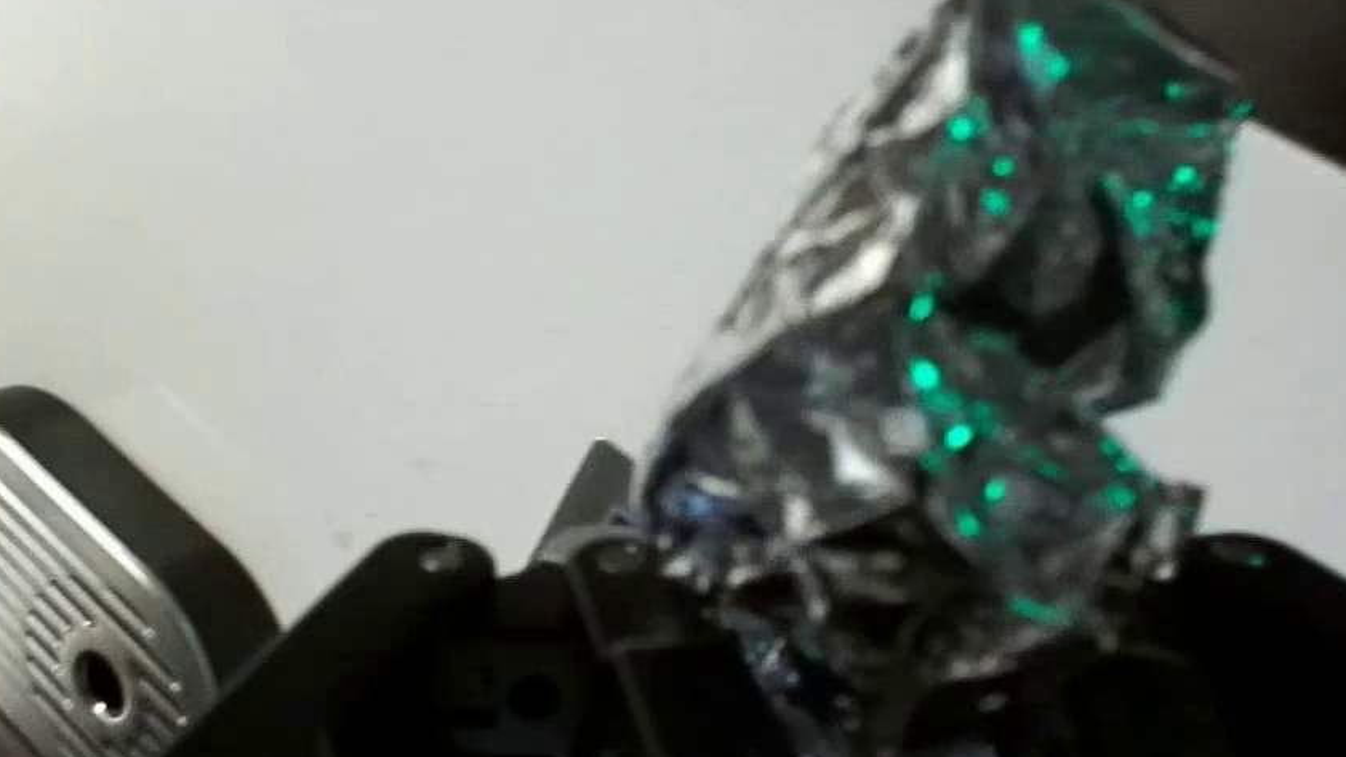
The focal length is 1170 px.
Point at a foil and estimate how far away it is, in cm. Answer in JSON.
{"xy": [913, 522], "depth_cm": 9.5}
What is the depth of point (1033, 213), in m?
0.10
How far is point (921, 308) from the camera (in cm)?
9.5
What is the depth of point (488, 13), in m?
0.33
